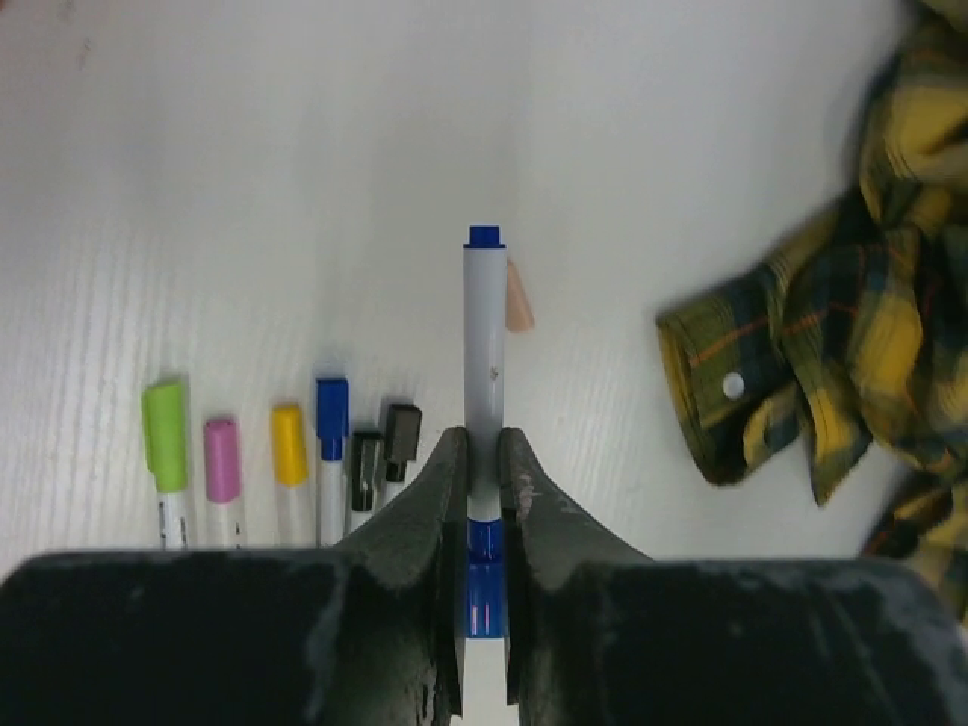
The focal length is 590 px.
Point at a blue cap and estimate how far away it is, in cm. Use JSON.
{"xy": [330, 389], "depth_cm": 23.6}
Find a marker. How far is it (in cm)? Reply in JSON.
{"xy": [162, 401], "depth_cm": 21.6}
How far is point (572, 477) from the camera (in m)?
0.297
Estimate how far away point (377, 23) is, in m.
0.229
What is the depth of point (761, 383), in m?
0.311
